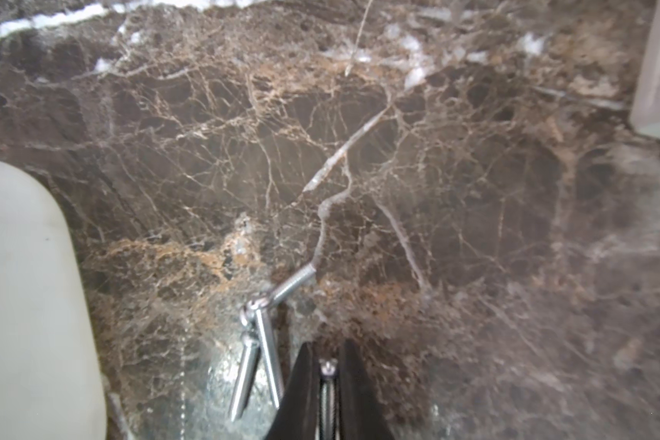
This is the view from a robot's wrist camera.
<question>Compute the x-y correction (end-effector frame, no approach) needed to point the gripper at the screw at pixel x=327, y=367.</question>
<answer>The move is 0.1 centimeters to the right and 0.3 centimeters down.</answer>
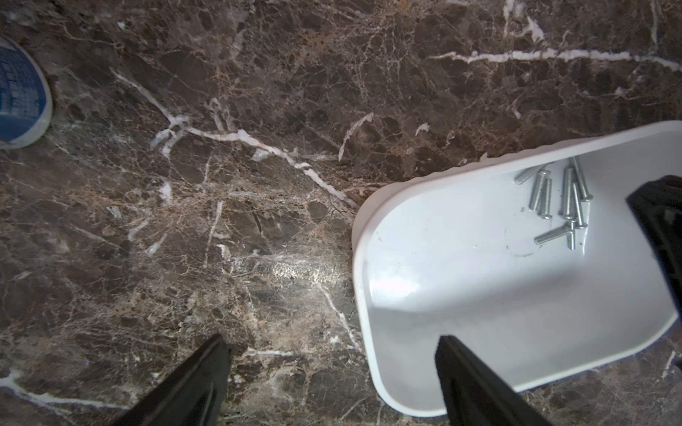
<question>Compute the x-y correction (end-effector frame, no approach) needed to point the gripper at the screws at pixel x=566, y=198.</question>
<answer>The move is 21.1 centimeters to the right and 0.2 centimeters up.</answer>
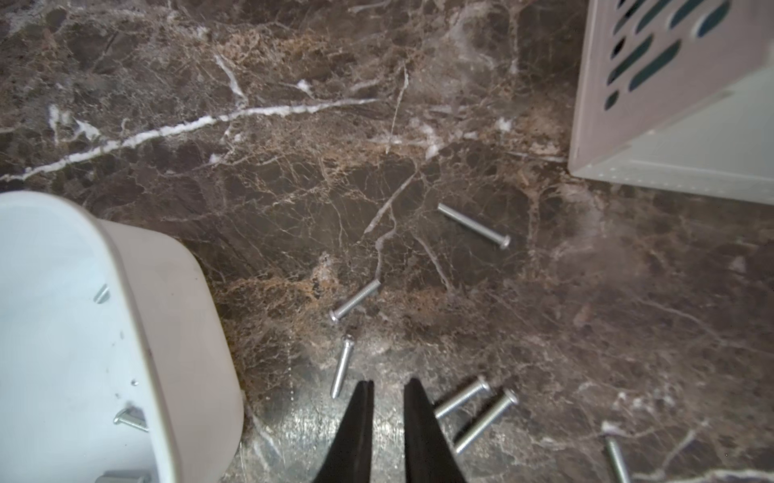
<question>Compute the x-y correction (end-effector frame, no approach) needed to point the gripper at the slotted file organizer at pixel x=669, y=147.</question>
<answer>The move is 11.3 centimeters to the right and 7.1 centimeters up.</answer>
